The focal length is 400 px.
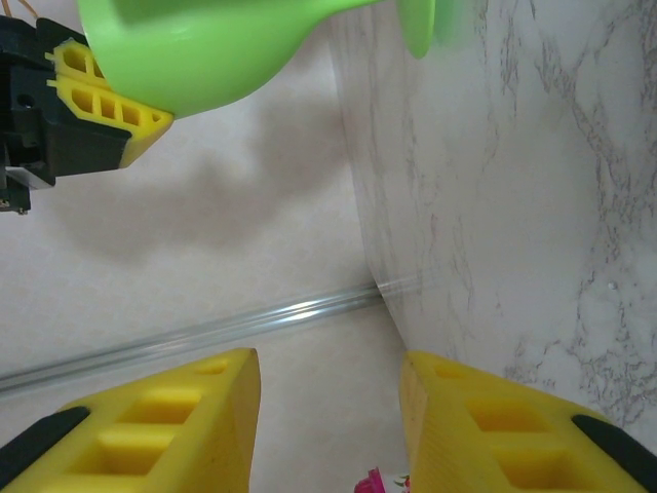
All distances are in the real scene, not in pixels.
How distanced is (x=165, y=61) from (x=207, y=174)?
1.596 ft

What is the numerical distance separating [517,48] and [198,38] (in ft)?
0.464

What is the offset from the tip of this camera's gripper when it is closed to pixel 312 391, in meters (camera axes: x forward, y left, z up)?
(0.558, 0.025, -0.209)

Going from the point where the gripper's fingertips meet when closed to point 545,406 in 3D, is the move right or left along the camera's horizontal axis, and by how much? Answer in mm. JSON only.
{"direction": "right", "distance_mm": 35}

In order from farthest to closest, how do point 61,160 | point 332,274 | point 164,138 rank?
point 332,274 > point 164,138 > point 61,160

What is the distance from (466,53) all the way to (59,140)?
0.663 feet

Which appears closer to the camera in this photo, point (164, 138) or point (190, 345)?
point (164, 138)

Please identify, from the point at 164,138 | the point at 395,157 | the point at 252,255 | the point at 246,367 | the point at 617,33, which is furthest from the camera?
the point at 252,255

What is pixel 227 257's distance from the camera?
743 mm

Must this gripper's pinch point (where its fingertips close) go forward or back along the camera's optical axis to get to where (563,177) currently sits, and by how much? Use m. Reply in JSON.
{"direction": "forward", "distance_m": 0.060}

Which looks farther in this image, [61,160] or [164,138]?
[164,138]

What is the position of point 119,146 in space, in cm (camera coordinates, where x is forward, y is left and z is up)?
(19.9, 10.3, 4.9)

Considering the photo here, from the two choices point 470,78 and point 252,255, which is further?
point 252,255

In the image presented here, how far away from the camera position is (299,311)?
0.808 meters

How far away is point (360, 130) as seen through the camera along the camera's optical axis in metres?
0.527

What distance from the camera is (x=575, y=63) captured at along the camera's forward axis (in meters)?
0.135

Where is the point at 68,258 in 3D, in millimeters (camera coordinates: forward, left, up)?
(689, 448, -23)

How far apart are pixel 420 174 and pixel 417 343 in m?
0.260

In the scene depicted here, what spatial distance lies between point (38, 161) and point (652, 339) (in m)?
0.268

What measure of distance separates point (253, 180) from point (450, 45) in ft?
1.633

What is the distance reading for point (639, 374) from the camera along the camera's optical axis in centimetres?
14.1

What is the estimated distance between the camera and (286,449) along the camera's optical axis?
57.1cm

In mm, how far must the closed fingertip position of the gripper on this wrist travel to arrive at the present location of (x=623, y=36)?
124

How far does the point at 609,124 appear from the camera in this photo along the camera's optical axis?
0.417ft

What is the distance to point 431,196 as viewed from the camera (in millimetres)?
316

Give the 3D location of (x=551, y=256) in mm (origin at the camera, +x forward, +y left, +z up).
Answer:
(175, -98, -5)

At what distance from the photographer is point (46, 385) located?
78.3 cm
